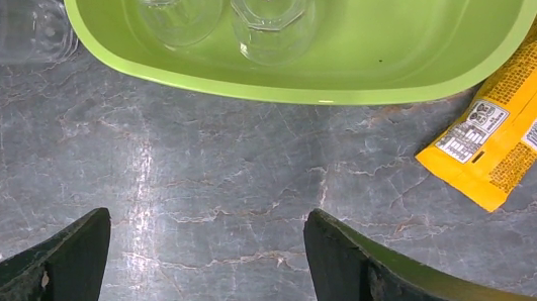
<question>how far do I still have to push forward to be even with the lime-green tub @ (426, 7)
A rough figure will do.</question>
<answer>roughly 19 cm</answer>
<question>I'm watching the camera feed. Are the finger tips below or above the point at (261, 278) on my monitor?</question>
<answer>above</answer>
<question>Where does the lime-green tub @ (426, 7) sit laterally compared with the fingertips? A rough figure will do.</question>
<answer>16 cm to the right</answer>
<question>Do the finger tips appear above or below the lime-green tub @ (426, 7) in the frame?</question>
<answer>below</answer>
